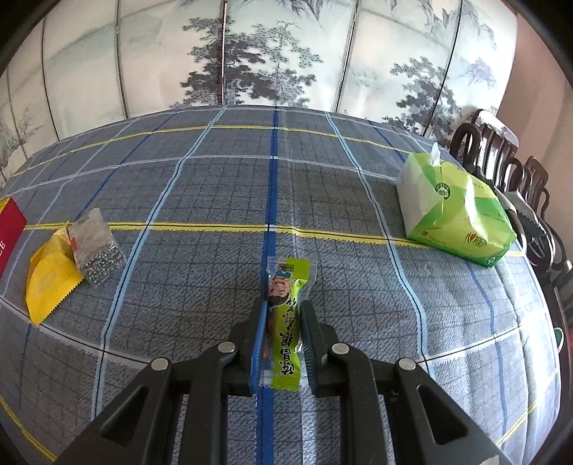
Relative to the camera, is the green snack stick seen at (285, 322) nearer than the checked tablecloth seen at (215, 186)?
Yes

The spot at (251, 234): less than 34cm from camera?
Yes

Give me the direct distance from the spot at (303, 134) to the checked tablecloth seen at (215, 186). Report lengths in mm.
Roughly 175mm

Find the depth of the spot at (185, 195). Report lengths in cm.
Roughly 18.6cm

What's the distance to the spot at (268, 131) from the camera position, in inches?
Roughly 11.4in

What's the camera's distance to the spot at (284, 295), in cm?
Roughly 11.6cm

